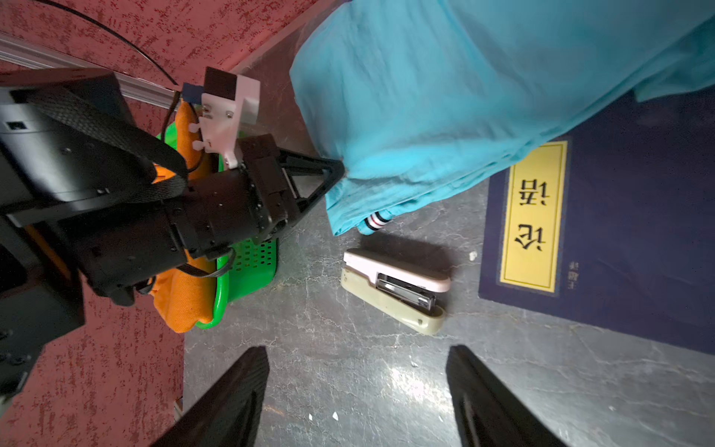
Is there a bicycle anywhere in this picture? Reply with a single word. No
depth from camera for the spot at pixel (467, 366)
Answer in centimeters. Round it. 8
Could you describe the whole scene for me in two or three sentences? A wrist camera looks down at a grey surface where another black robotic gripper is at the edge of a light blue cloth. A pale stapler lies in the middle, and to the right is a dark blue, book-like item with a yellow label bearing Chinese characters. On the left, orange fabric sits in a bright green basket against a reddish, textured background.
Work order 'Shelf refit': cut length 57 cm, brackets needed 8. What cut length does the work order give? The work order gives a cut length of 57 cm.
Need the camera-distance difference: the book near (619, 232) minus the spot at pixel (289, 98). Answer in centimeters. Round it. -23
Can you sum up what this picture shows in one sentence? A robot arm with a black gripper reaches over a grey tabletop and holds the edge of a blue cloth, with a stapler and a dark blue item with a yellow label nearby.
